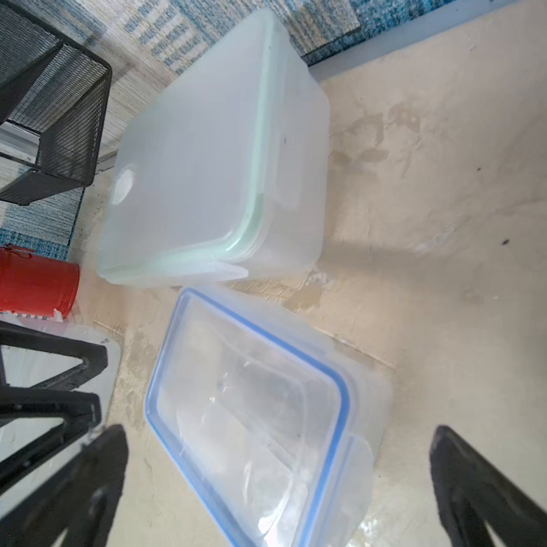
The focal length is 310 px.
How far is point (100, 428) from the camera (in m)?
0.341
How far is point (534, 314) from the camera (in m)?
0.126
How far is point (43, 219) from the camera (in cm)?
63.2
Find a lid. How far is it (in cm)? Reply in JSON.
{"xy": [255, 454], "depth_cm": 14.0}
